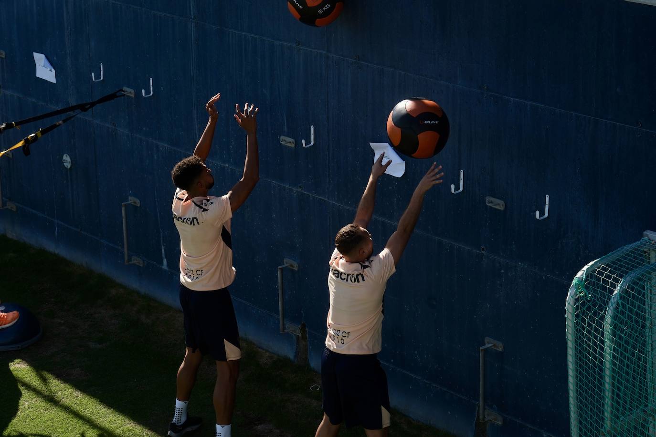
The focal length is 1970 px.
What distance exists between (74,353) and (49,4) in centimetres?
416

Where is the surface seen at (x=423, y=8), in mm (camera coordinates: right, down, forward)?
(683, -1509, 14102)

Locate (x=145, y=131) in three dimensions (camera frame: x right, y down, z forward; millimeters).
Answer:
(-1810, -864, 19484)

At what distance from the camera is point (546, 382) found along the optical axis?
46.2ft

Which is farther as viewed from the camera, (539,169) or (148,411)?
(148,411)

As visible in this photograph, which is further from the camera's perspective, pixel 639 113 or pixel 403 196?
pixel 403 196

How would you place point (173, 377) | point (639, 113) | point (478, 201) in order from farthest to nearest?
point (173, 377)
point (478, 201)
point (639, 113)

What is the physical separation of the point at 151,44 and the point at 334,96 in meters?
3.48

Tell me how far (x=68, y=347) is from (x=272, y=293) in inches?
88.2

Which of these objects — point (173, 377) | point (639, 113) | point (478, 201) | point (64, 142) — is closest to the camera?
point (639, 113)

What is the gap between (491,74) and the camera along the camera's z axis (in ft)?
44.2

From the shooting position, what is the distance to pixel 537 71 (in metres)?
12.9

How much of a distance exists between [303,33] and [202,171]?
212 centimetres

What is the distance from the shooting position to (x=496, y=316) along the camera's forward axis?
14500 millimetres

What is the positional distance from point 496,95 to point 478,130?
1.57ft

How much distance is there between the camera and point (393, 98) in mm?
14906

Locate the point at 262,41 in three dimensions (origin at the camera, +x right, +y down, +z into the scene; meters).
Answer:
(-0.55, -1.51, 16.72)

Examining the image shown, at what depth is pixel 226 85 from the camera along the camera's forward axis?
17.5 meters

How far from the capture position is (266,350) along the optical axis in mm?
18594

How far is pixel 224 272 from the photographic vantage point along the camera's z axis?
15047 mm

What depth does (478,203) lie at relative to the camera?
14.2 meters

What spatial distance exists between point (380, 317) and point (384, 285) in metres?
0.40

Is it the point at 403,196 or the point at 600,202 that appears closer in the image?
the point at 600,202
